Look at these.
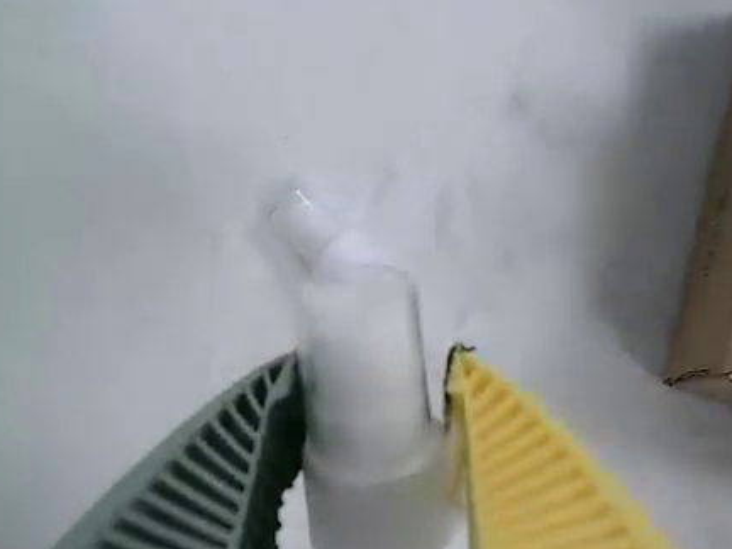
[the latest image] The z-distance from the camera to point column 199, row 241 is 29 centimeters.
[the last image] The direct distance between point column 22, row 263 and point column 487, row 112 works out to 18 centimeters.
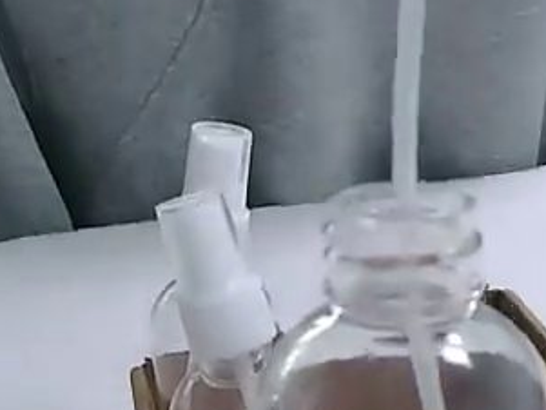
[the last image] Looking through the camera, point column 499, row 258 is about 38 centimeters away.
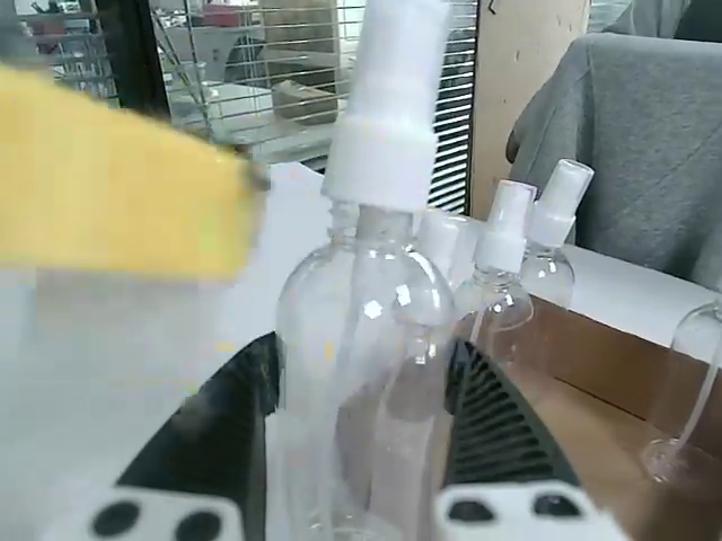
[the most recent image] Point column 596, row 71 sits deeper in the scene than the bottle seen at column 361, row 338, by 34 centimeters.
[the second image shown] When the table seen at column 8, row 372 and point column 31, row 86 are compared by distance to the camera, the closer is the table seen at column 8, row 372.
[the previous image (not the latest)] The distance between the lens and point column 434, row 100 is 46 centimeters.
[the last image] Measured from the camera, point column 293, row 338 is 12 centimeters away.
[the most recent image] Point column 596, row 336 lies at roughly 30 centimeters from the camera.
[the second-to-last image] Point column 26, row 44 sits 43 centimeters from the camera.
